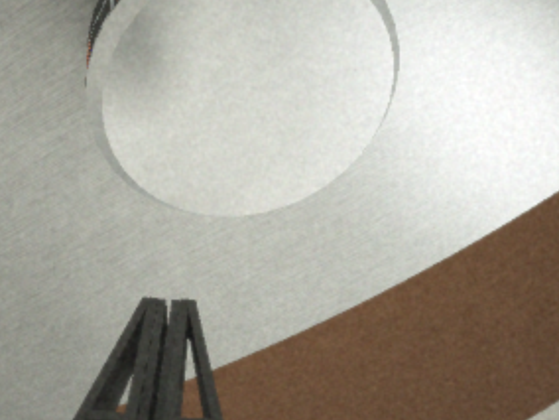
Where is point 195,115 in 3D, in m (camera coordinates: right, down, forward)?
(-0.021, -0.023, 0.127)

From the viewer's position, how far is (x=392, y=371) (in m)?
2.151

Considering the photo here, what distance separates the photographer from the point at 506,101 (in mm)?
206

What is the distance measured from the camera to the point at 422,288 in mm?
1745

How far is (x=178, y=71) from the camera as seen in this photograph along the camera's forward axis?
0.385 ft

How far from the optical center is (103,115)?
4.68 inches

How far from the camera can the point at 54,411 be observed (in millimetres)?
274

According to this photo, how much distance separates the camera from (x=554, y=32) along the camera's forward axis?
7.43 inches

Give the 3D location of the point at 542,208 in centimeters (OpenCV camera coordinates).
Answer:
(90.9, 1.2, 166.3)

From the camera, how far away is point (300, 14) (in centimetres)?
11.6
